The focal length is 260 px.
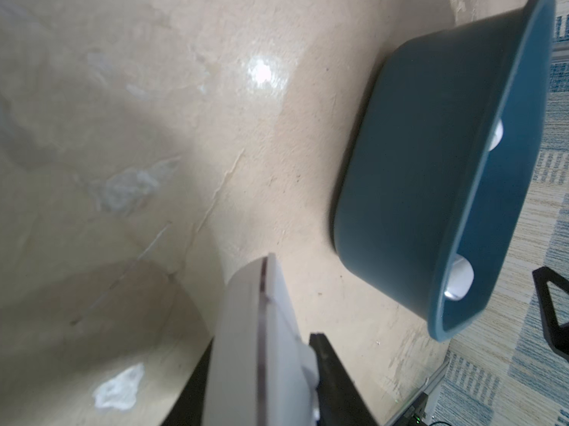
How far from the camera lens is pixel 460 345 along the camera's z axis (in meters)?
0.688

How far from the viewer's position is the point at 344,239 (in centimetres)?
14.5

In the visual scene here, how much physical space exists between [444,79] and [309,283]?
11.8 centimetres

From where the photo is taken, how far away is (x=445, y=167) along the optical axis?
0.106 m

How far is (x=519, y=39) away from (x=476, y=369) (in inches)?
31.26

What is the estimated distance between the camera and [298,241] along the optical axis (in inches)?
5.50

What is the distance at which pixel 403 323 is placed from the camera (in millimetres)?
322

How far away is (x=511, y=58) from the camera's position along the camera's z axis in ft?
0.316

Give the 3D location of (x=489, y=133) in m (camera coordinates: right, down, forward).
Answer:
(0.075, -0.028, 0.097)

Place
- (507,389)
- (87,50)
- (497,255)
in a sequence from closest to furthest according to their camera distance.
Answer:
(87,50) < (497,255) < (507,389)

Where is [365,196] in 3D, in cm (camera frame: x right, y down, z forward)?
(4.1, -0.8, 13.2)

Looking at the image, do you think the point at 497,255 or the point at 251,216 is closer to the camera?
the point at 251,216

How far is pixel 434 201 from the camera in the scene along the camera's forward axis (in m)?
0.107

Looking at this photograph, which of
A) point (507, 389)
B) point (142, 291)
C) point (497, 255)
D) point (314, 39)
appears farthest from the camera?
point (507, 389)

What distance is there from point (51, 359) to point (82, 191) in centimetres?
4.7

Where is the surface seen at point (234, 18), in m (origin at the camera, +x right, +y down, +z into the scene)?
(-0.017, -0.062, 0.084)

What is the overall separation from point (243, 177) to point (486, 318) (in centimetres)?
79.5

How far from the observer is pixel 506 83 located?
96 mm

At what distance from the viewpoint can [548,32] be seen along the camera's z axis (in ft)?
0.441

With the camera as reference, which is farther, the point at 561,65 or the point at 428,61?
the point at 561,65

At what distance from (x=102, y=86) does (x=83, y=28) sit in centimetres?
1.3

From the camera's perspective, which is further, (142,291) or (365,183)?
(365,183)

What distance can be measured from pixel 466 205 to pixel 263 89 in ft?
0.287
